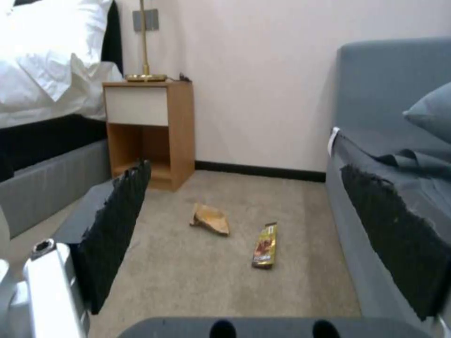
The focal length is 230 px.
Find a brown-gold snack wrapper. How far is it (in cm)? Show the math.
Position in the image: (263, 258)
Opposite edges: (256, 244), (275, 246)
Span in pixels = sqrt((275 - 256)**2 + (246 - 244)**2) = 19 px
Physical span ~ 7.1 cm
Distance from the camera = focal length * physical span / span in pixels = 230 * 7.1 / 19 = 85.9 cm
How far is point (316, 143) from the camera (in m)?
1.341
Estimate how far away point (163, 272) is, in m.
0.755
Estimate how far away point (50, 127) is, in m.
1.041
